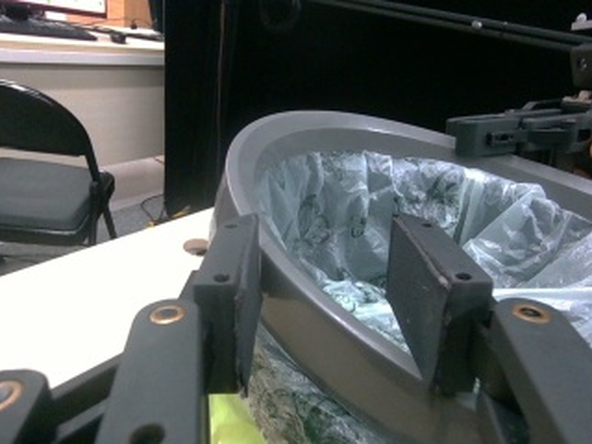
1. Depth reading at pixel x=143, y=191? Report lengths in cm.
about 205.4 cm
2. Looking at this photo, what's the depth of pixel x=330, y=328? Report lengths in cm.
about 9.1 cm
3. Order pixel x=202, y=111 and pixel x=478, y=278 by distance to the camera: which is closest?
pixel x=478, y=278
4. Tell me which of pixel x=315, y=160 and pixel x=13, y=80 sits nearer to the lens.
pixel x=315, y=160
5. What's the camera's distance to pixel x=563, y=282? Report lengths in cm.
about 24.1 cm
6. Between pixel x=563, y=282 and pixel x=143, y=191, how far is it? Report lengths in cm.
about 205.6 cm
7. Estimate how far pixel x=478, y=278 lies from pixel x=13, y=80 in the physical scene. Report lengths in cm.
about 161.2 cm
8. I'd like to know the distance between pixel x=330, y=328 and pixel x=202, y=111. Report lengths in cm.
about 161.4 cm
